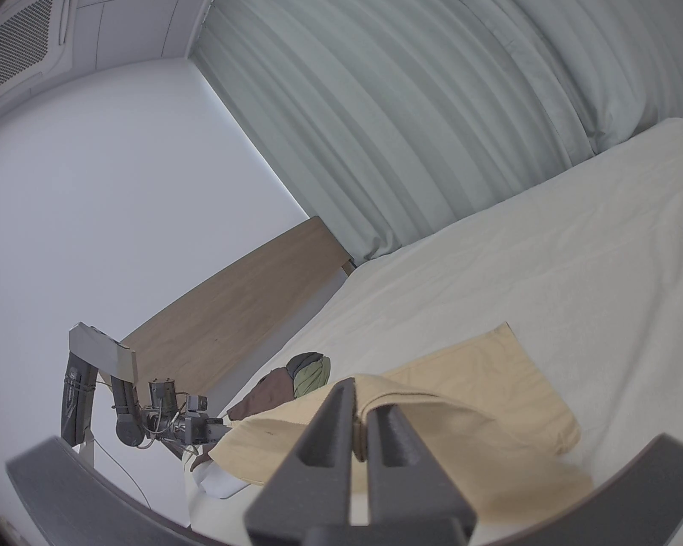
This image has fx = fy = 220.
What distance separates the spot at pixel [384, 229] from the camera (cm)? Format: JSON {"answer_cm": 133.1}
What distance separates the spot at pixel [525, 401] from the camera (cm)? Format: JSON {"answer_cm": 18.2}
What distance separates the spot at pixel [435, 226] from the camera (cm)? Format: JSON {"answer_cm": 110.6}
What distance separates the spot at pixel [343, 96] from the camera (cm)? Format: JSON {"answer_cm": 95.0}
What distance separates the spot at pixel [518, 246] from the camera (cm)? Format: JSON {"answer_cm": 47.1}
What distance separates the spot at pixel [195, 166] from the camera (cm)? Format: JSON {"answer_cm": 116.6}
